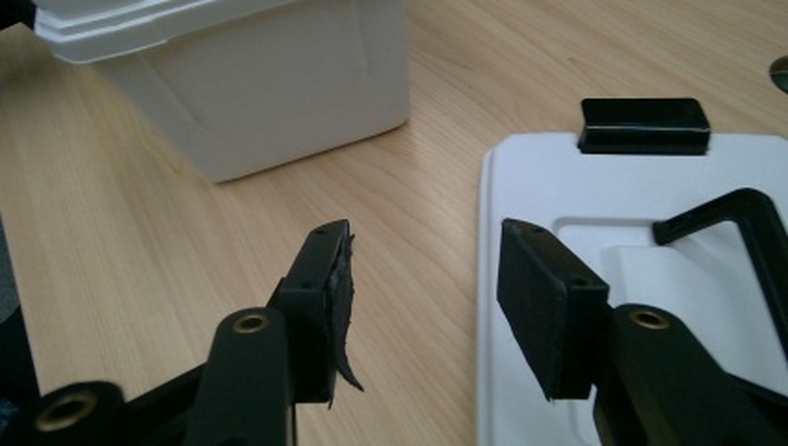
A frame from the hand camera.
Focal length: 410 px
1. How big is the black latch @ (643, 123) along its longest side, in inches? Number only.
2.6
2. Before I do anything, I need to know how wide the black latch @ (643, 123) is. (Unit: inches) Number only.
1.3
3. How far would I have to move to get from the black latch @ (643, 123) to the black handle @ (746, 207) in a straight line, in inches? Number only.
3.1
